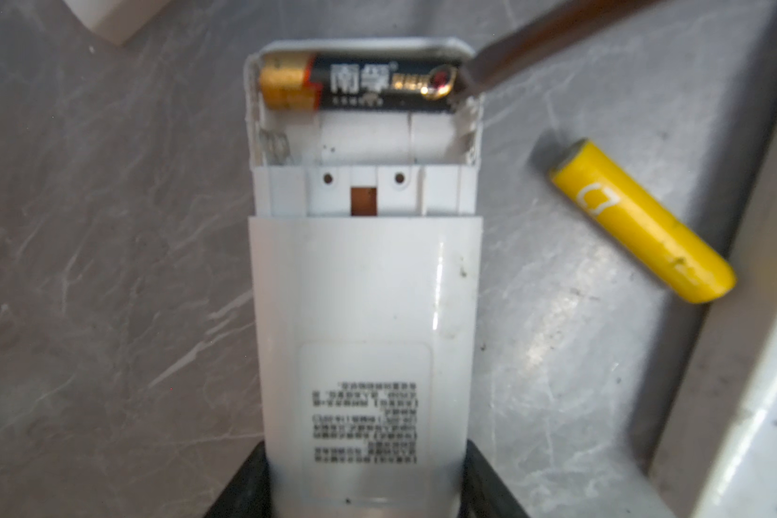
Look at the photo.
To keep a tool well away from the yellow battery near (589, 178), on which side of the black-and-gold battery near (306, 81) should it wait, left or right in the image? Answer in JSON.
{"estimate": "left"}
Suppose the black-and-gold battery near (306, 81) got nudged directly away from the yellow battery near (589, 178). Would it move to the left or right in the image? Answer in JSON.
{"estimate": "left"}
